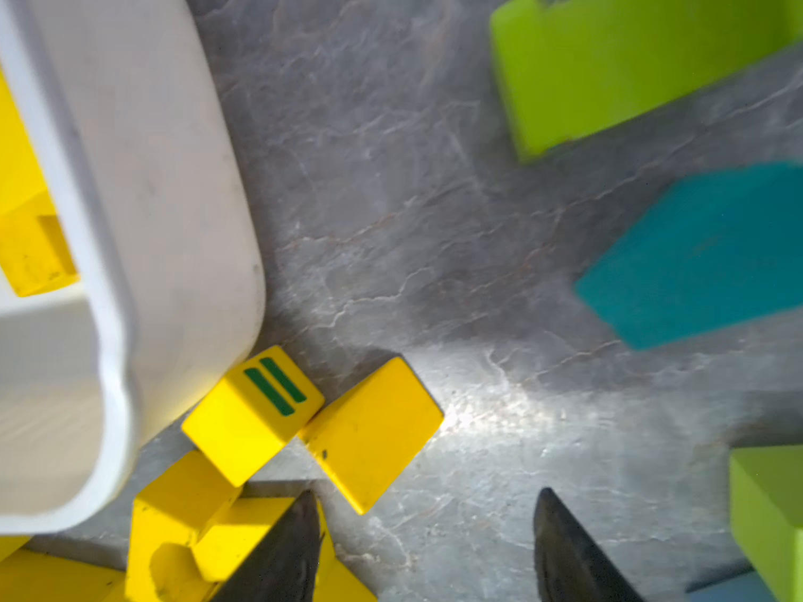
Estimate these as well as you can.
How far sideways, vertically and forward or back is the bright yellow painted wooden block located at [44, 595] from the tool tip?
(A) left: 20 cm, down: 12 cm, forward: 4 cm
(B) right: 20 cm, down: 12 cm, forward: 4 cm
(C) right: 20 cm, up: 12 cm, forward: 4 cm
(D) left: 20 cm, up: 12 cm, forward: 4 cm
(A) left: 20 cm, down: 12 cm, forward: 4 cm
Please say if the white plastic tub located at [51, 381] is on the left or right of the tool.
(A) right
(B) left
(B) left
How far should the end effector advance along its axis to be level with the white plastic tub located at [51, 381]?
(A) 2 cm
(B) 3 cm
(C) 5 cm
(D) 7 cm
(D) 7 cm
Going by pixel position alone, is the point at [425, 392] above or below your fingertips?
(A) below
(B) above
(B) above
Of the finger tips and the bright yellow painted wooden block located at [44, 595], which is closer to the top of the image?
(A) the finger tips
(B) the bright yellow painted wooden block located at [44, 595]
(A) the finger tips
